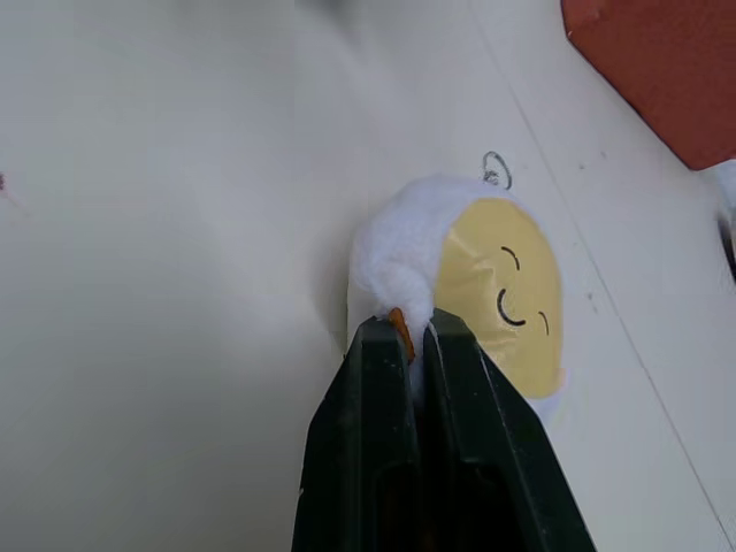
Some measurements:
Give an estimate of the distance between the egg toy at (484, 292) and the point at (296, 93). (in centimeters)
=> 8.7 centimeters
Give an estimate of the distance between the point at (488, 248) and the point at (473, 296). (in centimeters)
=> 1.3 centimeters
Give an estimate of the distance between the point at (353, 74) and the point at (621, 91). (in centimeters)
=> 31.2 centimeters
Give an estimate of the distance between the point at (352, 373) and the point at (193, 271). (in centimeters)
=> 5.2 centimeters
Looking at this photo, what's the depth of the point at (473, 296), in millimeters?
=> 107 millimeters
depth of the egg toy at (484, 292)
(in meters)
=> 0.109 meters
